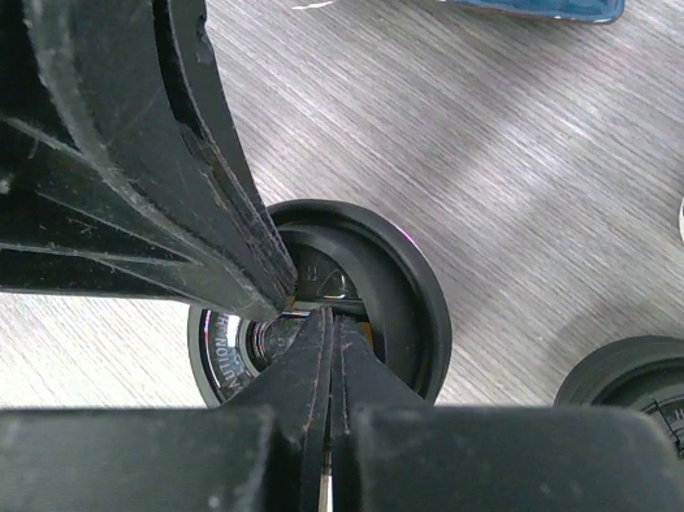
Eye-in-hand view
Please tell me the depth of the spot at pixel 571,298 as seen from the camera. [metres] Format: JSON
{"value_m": 0.241}
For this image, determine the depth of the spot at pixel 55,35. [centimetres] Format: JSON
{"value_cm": 5.0}
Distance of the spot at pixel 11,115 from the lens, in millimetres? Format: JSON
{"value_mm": 72}
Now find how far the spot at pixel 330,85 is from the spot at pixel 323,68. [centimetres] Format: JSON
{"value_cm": 1.1}
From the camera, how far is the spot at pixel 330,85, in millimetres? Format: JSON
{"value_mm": 283}
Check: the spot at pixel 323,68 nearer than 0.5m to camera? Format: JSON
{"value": true}
